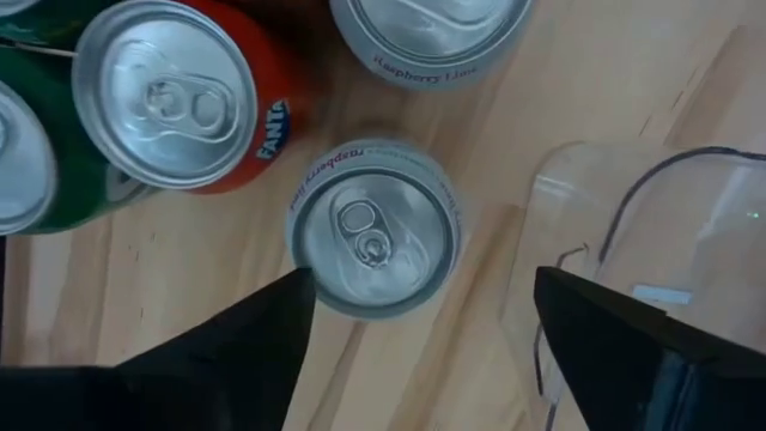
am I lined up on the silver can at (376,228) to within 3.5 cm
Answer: Yes
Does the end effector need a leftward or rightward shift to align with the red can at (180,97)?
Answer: Left
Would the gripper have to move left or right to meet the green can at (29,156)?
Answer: Left
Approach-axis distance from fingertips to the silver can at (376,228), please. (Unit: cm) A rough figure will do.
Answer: 2 cm
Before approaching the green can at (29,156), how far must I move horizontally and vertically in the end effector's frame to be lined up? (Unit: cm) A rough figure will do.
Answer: 12 cm left / 3 cm up
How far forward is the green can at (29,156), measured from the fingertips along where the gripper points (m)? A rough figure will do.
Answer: 0.02 m
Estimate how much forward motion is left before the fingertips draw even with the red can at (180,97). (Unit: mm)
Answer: 22 mm
